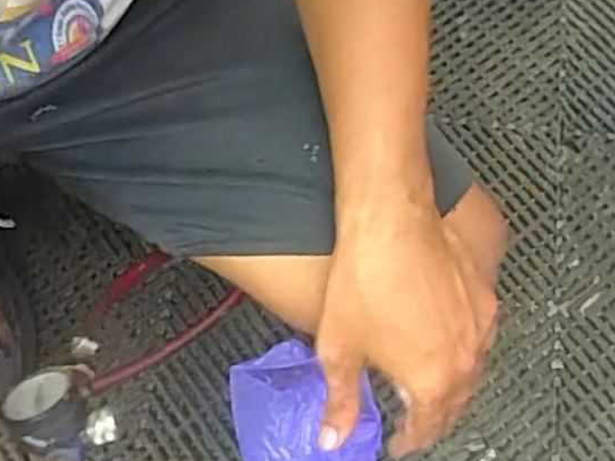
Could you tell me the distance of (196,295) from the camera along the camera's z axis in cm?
79.5

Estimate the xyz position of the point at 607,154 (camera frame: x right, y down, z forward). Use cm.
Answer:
(33.3, -8.6, 82.5)

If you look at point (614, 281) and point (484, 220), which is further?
point (614, 281)

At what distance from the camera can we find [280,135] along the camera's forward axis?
0.48 m

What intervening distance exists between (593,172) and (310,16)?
1.671ft

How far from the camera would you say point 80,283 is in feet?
2.63

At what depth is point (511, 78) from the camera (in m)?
0.85

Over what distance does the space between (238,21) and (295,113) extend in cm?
7.7

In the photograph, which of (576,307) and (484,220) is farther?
(576,307)

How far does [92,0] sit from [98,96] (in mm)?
75

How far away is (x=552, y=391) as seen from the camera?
2.479ft

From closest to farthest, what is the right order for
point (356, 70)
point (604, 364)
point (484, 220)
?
1. point (356, 70)
2. point (484, 220)
3. point (604, 364)

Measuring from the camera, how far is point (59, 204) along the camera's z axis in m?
0.82

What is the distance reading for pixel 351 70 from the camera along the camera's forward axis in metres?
0.41

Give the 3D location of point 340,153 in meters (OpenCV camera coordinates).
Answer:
(0.019, -0.045, 0.423)

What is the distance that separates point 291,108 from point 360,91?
0.08m

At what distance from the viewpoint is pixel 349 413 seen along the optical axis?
45.6cm

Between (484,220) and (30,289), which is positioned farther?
(30,289)

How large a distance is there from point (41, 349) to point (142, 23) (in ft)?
1.38

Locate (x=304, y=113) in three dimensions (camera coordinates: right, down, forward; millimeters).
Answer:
(-2, -77, 481)

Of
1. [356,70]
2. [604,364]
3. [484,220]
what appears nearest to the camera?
[356,70]

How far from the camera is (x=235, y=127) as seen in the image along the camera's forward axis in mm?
477

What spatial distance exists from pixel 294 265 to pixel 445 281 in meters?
0.10
